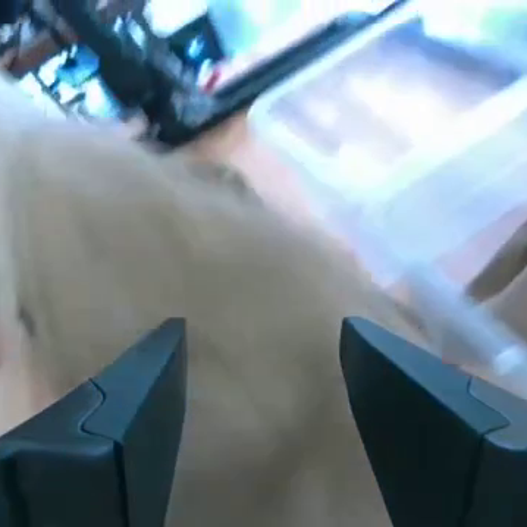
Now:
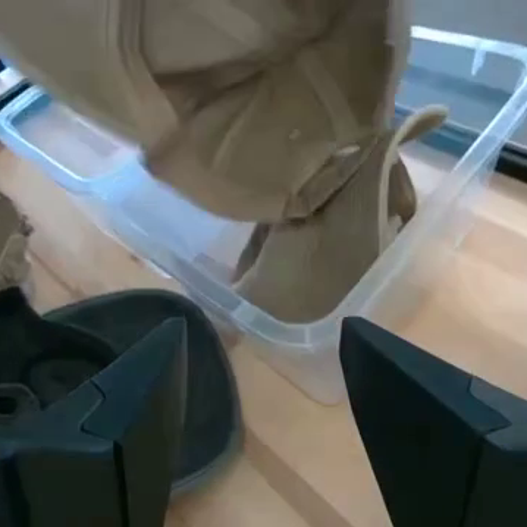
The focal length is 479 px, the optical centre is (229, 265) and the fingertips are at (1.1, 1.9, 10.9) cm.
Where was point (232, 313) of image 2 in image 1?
[497, 355]
